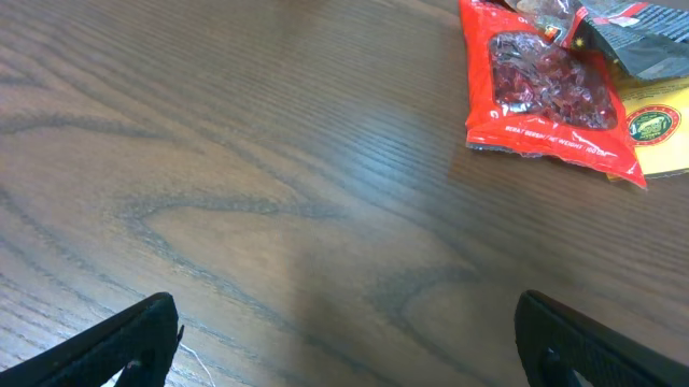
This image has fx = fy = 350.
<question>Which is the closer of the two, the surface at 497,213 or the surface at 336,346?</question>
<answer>the surface at 336,346</answer>
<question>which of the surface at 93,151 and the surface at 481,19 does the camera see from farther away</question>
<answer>the surface at 481,19</answer>
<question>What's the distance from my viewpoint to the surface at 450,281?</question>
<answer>approximately 185 mm</answer>
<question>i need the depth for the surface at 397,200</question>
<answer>approximately 202 mm</answer>
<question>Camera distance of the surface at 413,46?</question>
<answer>approximately 256 mm</answer>
